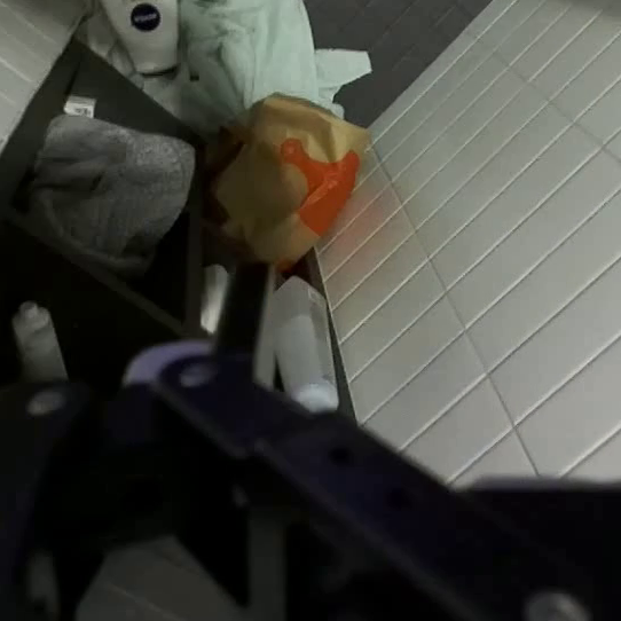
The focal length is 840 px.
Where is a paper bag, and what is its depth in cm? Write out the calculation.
Position in the image: (287, 178)
Edge pixels: (248, 249), (317, 107)
Span in pixels = sqrt((317 - 248)^2 + (249 - 107)^2) = 158 px
Physical span ≈ 19.9 cm
Depth = focal length * physical span / span in pixels = 840 * 19.9 / 158 = 105.8 cm
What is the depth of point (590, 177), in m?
0.87
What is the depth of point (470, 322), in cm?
86.3
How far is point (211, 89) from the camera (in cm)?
119.7
